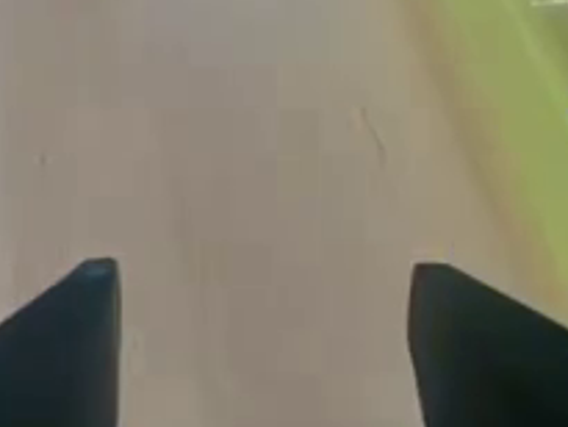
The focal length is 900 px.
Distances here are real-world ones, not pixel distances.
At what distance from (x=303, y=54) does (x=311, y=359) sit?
0.352ft

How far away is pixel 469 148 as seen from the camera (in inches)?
11.17

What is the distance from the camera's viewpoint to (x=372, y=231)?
0.26m

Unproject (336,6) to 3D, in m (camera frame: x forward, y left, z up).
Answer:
(0.308, -0.017, 0.072)

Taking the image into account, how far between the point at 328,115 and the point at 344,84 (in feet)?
0.05

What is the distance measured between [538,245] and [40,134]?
0.494ft

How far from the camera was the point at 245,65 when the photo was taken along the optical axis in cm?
28.8

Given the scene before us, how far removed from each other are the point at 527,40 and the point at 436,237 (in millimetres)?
62

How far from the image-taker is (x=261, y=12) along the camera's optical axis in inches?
11.88

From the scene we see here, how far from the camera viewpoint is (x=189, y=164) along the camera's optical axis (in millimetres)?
264

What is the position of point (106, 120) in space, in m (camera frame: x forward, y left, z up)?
(0.268, 0.055, 0.029)

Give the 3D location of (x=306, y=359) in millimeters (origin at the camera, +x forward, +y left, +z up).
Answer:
(237, -5, -38)

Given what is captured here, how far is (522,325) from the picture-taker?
89mm

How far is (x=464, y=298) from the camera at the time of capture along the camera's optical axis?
0.10 m

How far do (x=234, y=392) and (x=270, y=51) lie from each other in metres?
0.12

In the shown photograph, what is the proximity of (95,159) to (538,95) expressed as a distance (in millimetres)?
129

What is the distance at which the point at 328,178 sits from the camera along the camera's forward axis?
0.27 m

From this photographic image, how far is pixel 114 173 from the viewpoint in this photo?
0.26 metres
